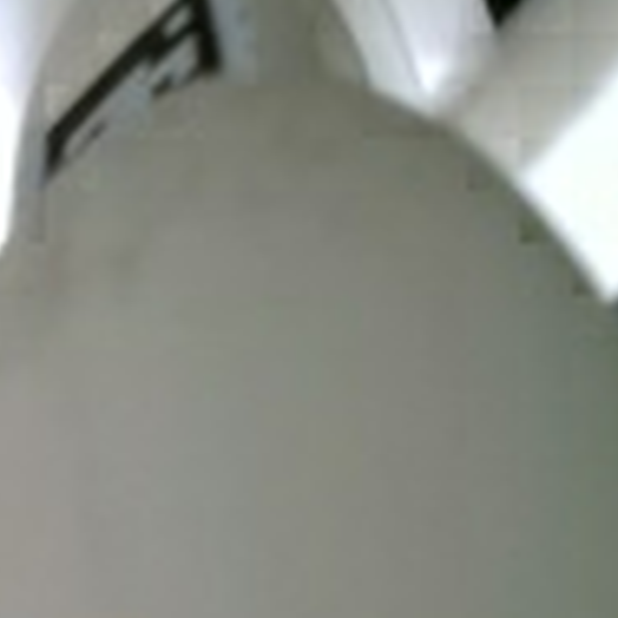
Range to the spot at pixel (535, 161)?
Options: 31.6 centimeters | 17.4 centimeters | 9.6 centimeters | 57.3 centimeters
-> 17.4 centimeters
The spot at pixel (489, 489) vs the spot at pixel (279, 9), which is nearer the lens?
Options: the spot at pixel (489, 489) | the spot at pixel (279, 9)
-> the spot at pixel (489, 489)
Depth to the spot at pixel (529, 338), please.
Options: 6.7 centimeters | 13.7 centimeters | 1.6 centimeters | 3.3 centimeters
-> 6.7 centimeters
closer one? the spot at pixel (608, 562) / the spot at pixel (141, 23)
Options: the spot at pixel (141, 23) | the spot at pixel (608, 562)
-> the spot at pixel (608, 562)
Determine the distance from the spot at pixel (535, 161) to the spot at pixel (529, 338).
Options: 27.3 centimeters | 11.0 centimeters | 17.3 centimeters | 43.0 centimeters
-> 11.0 centimeters
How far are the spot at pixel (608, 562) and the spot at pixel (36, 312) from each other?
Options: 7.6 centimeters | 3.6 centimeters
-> 3.6 centimeters
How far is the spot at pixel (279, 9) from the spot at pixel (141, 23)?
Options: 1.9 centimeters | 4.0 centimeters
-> 1.9 centimeters
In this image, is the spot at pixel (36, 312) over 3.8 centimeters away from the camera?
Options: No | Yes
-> Yes
